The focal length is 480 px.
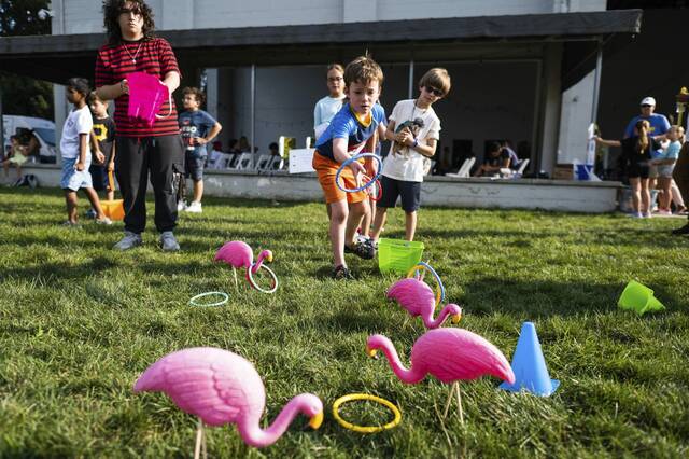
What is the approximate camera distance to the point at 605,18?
8312mm

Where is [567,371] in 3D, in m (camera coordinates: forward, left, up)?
(2.11, -0.99, -0.63)

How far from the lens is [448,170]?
1716cm

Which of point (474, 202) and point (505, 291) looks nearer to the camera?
point (505, 291)

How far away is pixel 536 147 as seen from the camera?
14117 millimetres

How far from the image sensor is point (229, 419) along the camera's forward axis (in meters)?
1.26

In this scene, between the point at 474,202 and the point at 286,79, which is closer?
the point at 474,202

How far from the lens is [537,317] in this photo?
2764 millimetres

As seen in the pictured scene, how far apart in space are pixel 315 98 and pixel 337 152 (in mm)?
17424

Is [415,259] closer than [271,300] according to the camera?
No

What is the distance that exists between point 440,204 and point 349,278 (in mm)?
6324

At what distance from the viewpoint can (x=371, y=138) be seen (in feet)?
13.2

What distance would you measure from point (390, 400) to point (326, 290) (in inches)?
52.3

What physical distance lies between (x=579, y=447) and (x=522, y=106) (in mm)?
19707

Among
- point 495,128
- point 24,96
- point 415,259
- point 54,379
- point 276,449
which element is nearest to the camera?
point 276,449

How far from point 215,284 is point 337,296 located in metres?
0.87

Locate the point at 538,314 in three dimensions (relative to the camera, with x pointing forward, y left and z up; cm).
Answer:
(282, -115, -50)

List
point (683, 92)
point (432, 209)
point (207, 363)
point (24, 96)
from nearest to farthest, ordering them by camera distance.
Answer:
1. point (207, 363)
2. point (683, 92)
3. point (432, 209)
4. point (24, 96)

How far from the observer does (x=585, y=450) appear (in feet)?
5.03

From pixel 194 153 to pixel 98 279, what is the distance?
3.97 m

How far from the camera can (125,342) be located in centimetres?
223

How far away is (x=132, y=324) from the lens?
8.04 ft

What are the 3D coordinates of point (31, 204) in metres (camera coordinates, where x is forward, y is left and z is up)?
(7.44, 4.88, 0.39)
